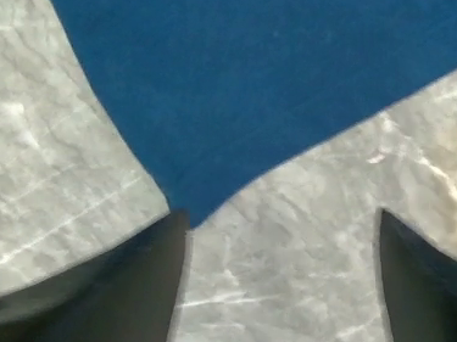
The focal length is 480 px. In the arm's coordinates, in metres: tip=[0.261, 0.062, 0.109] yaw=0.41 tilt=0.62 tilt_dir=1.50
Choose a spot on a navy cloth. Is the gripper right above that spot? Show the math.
Navy cloth: pixel (245, 12)
Going straight down, the gripper lands at: (226, 134)
Gap right in the picture ~ 0.013 m
Gap up in the picture ~ 0.059 m
Picture right, in the arm's axes = (cos(yaw), sin(yaw)) = (cos(0.41), sin(0.41)) = (0.917, 0.399)
Picture up, in the arm's axes = (-sin(yaw), cos(yaw)) = (-0.399, 0.917)
Move = gap right * picture right + gap up * picture up = 0.013 * (0.917, 0.399) + 0.059 * (-0.399, 0.917) = (-0.012, 0.059) m
New position = tip + move = (0.261, 0.062) + (-0.012, 0.059) = (0.249, 0.121) m
Distance to move = sqrt((-0.012)**2 + 0.059**2) = 0.060 m
Lined up (within 0.02 m)? 0.060 >= 0.02, so no
